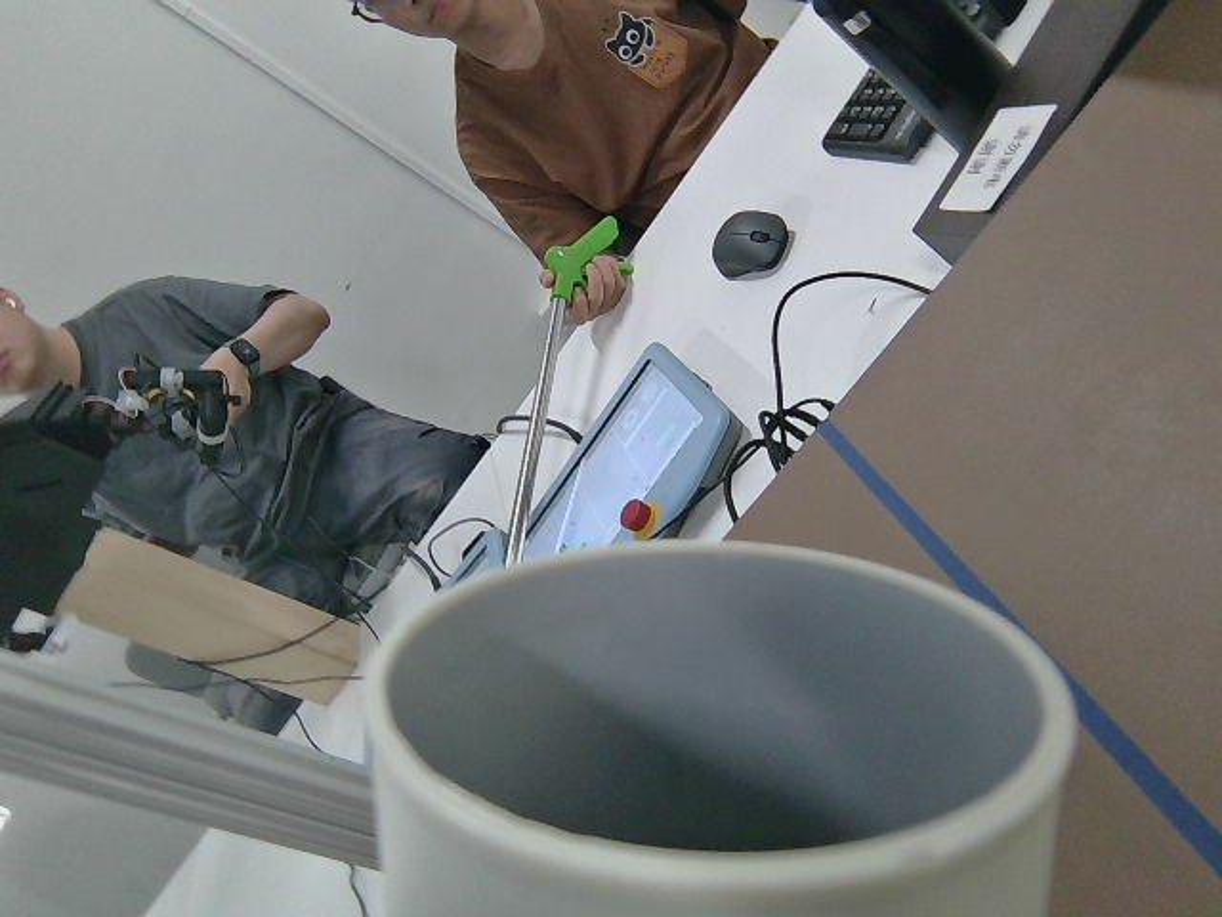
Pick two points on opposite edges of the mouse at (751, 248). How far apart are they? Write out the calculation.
True span ≈ 6.8 cm
Opposite edges: (744, 210), (756, 272)
Apparent span = √((756 − 744)² + (272 − 210)²) = 63 px
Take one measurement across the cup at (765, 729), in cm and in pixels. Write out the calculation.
True span ≈ 8.1 cm
Opposite edges: (371, 729), (1074, 729)
Apparent span = 1074 − 371 = 703 px
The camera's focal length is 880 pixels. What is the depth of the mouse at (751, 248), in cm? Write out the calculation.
Depth = focal length × true span ÷ apparent span = 880 × 6.8 ÷ 63 = 95.0 cm
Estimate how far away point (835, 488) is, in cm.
51.9
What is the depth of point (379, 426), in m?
1.53
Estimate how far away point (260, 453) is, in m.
1.54
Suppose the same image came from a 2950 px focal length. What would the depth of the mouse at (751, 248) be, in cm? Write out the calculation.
Depth = focal length × true span ÷ apparent span = 2950 × 6.8 ÷ 63 = 318.4 cm
